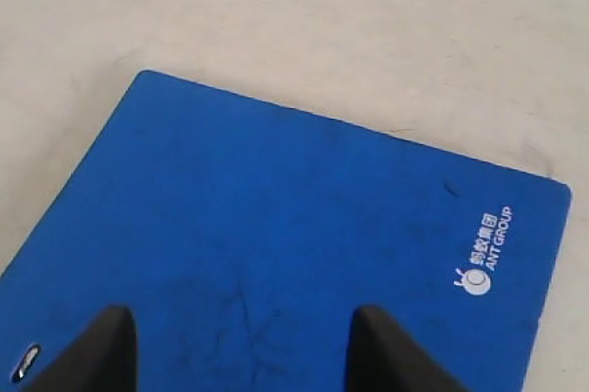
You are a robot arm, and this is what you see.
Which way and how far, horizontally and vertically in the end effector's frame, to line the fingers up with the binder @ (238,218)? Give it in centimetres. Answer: left 0.1 cm; down 3.5 cm
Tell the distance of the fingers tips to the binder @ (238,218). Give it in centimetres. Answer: 14.2 cm
